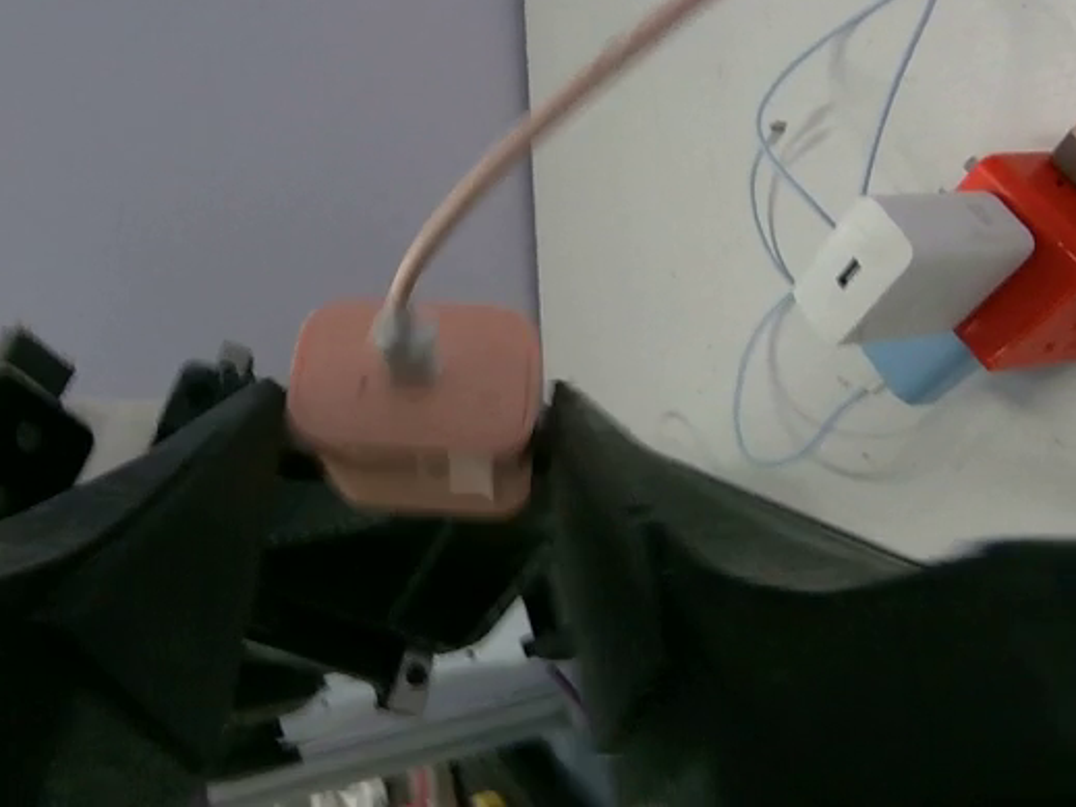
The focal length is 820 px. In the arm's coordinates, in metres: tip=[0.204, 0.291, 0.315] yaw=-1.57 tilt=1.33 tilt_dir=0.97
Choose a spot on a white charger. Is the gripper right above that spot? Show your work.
White charger: at (909, 266)
Going straight down, the gripper lands: right of the picture
Gap right in the picture: about -0.073 m
Gap up in the picture: about -0.004 m
Picture right, in the arm's axes = (cos(yaw), sin(yaw)) = (cos(-1.57), sin(-1.57)) = (0.001, -1.000)
Picture up, in the arm's axes = (-sin(yaw), cos(yaw)) = (1.000, 0.001)
Move = gap right * picture right + gap up * picture up = -0.073 * (0.001, -1.000) + (-0.004) * (1.000, 0.001) = (-0.004, 0.073) m
Target = tip + move = (0.204, 0.291) + (-0.004, 0.073) = (0.200, 0.364) m
Distance to move = sqrt((-0.004)^2 + 0.073^2) = 0.073 m
Lined up (within 0.02 m)? 0.073 >= 0.02, so no
